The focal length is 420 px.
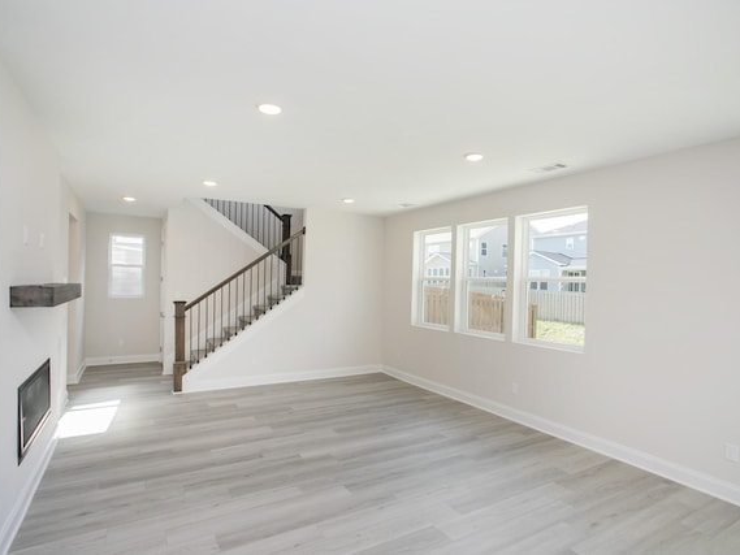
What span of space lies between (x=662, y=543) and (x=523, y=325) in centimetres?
252

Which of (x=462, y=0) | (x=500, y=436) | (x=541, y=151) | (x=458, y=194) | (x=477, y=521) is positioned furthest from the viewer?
(x=458, y=194)

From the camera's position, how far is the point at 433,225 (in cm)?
614

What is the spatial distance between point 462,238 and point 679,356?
114 inches

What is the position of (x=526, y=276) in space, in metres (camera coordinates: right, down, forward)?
(1.77, -0.01, 4.78)

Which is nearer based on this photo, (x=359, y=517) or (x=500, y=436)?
(x=359, y=517)

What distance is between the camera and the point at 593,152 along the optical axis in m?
3.47

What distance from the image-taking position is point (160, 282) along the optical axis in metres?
7.73

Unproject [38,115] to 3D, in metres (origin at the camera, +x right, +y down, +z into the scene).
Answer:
(-2.28, -1.12, 2.96)

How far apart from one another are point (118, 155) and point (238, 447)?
2.89m

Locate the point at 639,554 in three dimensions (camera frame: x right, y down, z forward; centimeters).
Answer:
(153, 158, 239)

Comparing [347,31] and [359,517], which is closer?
[347,31]

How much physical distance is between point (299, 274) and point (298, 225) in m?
1.60

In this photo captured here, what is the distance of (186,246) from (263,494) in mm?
4720

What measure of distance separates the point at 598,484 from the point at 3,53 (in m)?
4.65

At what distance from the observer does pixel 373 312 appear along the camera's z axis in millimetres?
7215

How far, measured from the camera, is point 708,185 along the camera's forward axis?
126 inches

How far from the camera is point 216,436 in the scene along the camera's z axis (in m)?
4.15

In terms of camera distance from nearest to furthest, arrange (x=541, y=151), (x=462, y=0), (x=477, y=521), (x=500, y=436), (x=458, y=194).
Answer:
(x=462, y=0)
(x=477, y=521)
(x=541, y=151)
(x=500, y=436)
(x=458, y=194)

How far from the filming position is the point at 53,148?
3.64 m

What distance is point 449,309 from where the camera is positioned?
5872 mm

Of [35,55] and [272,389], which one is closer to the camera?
[35,55]

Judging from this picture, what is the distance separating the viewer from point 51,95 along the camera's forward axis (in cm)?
267
